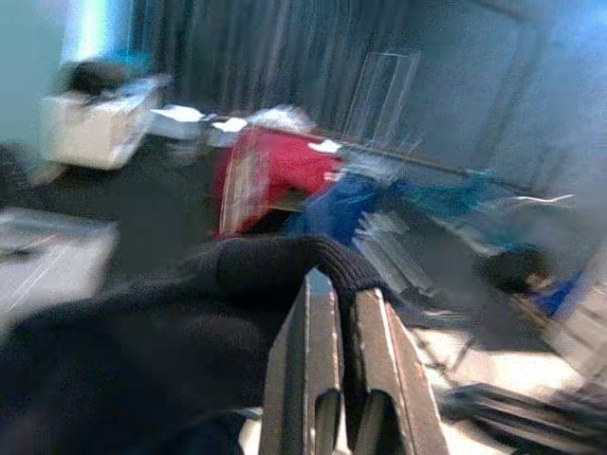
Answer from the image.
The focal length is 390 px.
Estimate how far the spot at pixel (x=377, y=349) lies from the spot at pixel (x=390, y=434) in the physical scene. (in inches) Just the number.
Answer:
0.6
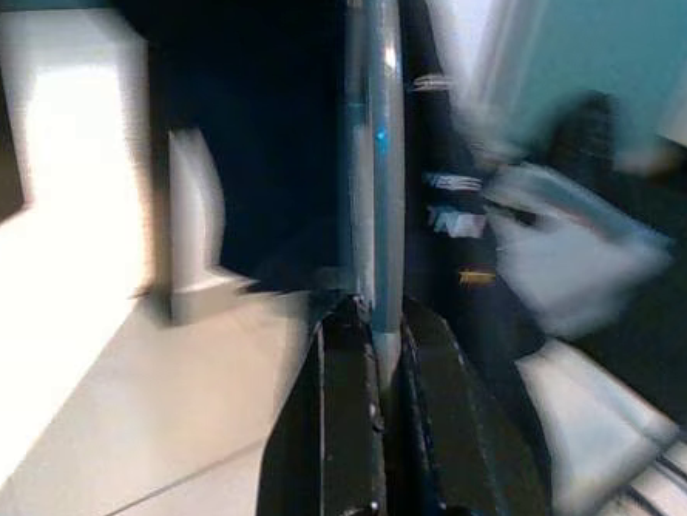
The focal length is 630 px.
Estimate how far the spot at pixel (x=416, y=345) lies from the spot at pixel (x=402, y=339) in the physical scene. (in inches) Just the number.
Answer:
0.1
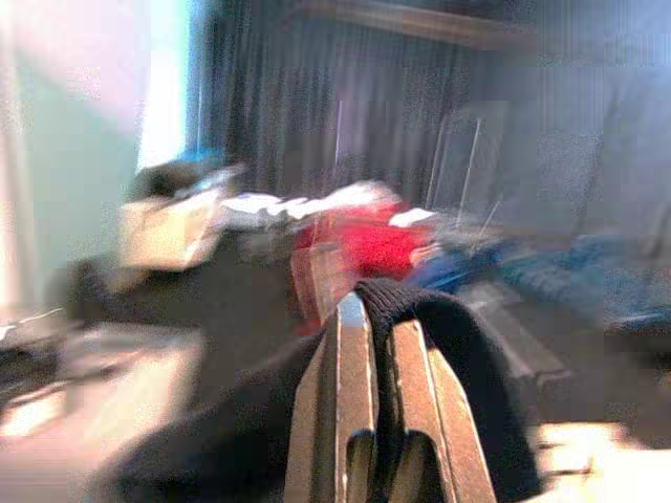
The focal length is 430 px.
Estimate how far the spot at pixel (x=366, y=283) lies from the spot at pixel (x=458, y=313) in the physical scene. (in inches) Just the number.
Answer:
0.9
